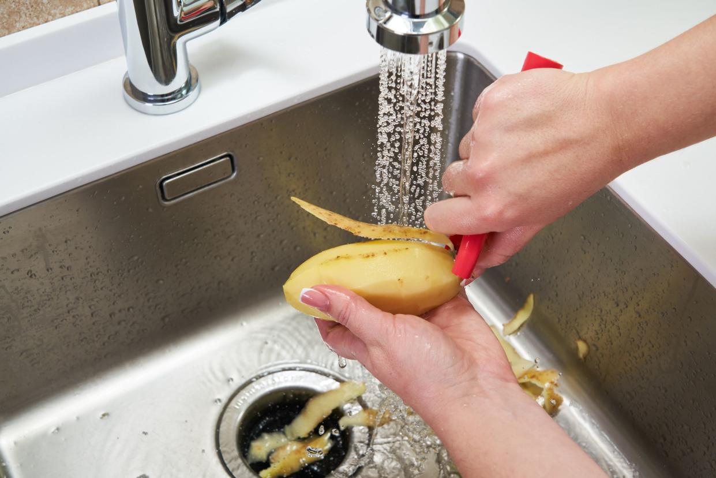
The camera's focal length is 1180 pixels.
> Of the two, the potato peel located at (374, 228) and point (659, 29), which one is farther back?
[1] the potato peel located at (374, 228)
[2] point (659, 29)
2
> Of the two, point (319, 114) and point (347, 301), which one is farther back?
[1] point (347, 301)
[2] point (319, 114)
2
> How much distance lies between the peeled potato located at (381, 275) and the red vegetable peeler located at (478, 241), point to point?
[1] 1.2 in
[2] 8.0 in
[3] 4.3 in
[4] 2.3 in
4
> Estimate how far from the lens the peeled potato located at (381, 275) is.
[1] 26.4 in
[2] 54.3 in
1
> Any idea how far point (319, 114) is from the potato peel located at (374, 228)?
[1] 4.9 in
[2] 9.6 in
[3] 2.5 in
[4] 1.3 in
1
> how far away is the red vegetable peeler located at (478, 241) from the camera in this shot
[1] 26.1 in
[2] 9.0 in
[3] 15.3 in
1
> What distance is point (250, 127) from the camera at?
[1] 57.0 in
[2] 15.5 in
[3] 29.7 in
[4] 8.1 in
3
